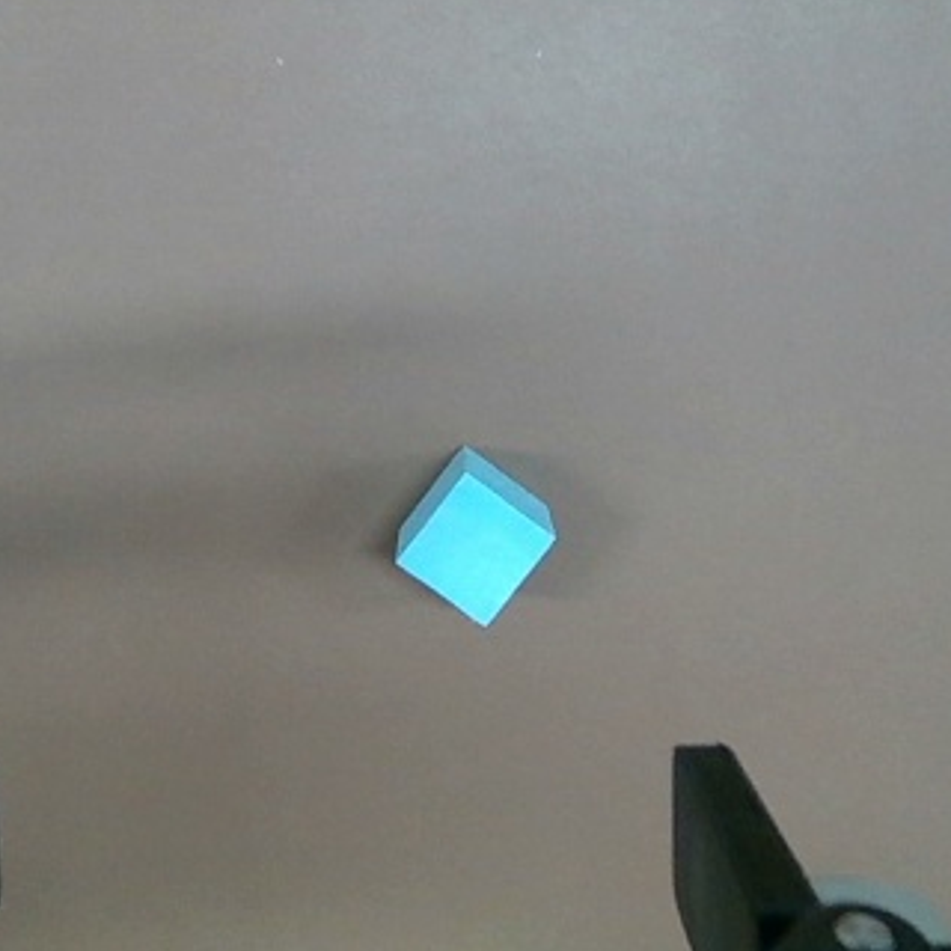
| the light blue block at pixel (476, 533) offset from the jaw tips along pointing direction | 415 mm. |
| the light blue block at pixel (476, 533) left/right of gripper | Right. |
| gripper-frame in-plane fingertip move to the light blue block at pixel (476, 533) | Right: 46 mm; down: 85 mm. |
